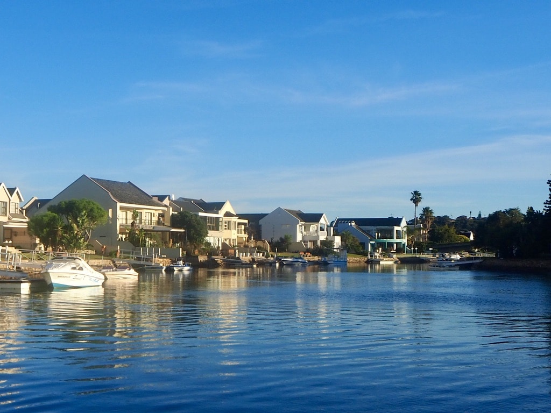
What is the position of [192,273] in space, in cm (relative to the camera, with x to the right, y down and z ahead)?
(-917, 750, 6894)

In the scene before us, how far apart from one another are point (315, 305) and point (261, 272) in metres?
39.7

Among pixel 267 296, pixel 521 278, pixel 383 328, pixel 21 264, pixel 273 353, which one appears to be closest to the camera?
pixel 273 353

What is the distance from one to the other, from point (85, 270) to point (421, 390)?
3363cm

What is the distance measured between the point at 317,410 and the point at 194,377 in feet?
13.7

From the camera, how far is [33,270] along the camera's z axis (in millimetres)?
49312

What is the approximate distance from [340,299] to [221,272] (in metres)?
34.1

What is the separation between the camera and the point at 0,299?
35.0 metres

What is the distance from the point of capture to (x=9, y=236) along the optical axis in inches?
3000

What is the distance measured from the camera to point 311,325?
2652 cm

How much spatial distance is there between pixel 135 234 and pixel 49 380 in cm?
6441

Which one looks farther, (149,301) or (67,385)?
(149,301)

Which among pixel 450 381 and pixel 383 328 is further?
pixel 383 328

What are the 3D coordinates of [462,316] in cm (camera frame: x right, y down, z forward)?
(937, 552, 3111)

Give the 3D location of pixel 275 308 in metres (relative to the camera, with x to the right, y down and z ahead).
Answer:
(-0.01, 5.44, 33.12)

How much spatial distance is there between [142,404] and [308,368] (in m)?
5.47

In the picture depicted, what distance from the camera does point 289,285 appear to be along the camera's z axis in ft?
171

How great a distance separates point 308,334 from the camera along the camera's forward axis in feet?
78.7

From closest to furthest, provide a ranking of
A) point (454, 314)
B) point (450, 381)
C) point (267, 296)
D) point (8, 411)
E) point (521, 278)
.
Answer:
point (8, 411) → point (450, 381) → point (454, 314) → point (267, 296) → point (521, 278)

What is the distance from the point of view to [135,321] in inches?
1061

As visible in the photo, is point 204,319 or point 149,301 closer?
point 204,319

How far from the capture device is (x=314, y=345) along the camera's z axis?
21344 mm

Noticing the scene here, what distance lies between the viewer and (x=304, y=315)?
30156 millimetres
